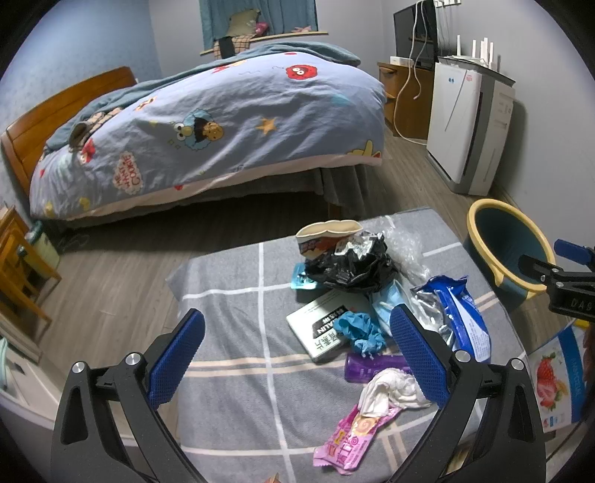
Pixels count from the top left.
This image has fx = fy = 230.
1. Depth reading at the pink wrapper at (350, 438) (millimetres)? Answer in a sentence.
The distance between the lens and the pink wrapper at (350, 438) is 178 mm.
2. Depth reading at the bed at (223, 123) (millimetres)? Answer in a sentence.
The distance between the lens and the bed at (223, 123) is 508 mm.
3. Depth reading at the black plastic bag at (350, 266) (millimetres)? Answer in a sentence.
The distance between the lens and the black plastic bag at (350, 266) is 280 mm.
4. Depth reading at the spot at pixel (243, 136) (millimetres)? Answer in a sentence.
The distance between the lens and the spot at pixel (243, 136) is 510 mm.
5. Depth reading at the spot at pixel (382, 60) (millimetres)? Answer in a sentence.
The distance between the lens and the spot at pixel (382, 60) is 1952 mm.
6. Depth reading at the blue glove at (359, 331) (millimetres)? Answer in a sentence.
The distance between the lens and the blue glove at (359, 331) is 241 mm.
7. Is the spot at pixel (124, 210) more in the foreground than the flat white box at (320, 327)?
no
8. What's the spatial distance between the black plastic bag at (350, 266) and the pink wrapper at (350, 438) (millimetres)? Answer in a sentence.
The distance from the black plastic bag at (350, 266) to the pink wrapper at (350, 438) is 212 mm.
